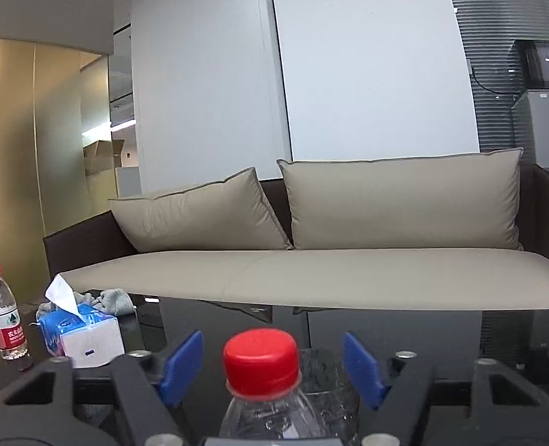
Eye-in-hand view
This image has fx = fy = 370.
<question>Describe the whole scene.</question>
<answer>A black gripper with blue pads reaches in from the bottom of the photo, with a red-capped clear bottle between its fingers. On the left there is a blue and white tissue box with a tissue sticking out, some grey cloth, and another bottle partly cut off by the edge. Behind them is a long beige sofa with two cushions, in front of large pale panels.</answer>
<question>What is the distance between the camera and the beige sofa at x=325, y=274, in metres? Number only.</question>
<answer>1.13</answer>
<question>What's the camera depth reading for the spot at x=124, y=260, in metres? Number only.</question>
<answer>1.71</answer>
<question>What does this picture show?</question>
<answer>A robot gripper with blue pads is held around the top of a clear bottle with a red cap, with a beige sofa in the background.</answer>
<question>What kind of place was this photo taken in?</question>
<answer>It was taken indoors, in what looks like an office or lounge area with a sofa.</answer>
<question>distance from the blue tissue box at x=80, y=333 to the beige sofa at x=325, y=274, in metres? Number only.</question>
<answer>0.77</answer>
